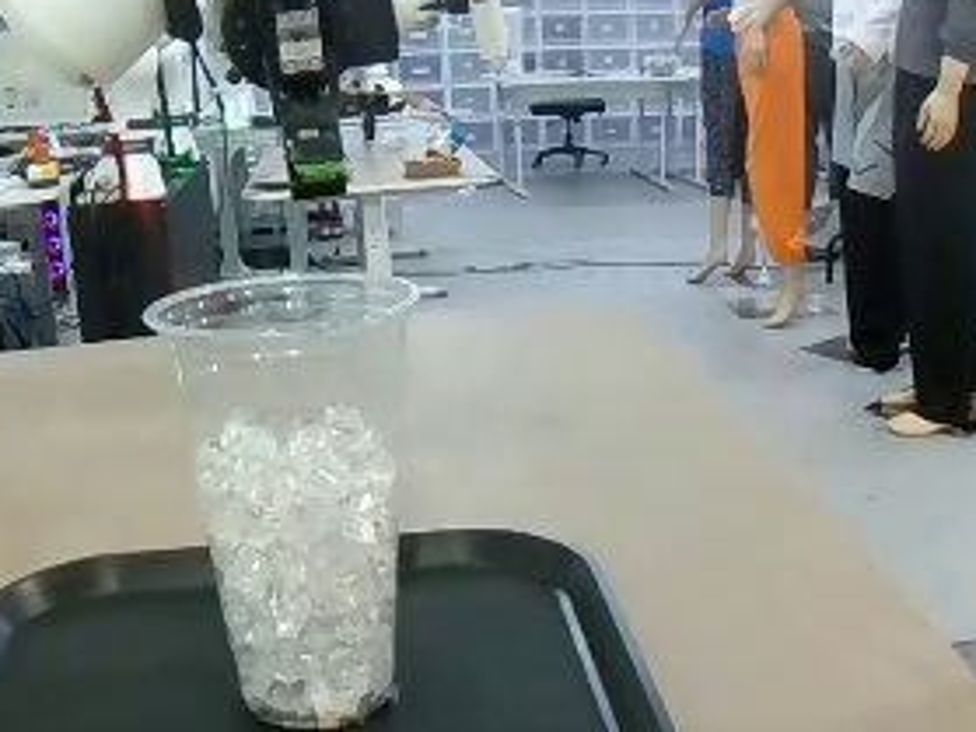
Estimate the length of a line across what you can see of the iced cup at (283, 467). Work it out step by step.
True span ≈ 15.2 cm
Endpoints: (283, 278), (283, 726)
Apparent span = 726 − 278 = 448 px
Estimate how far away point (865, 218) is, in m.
3.54
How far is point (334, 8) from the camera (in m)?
0.59
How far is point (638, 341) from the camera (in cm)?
83.4
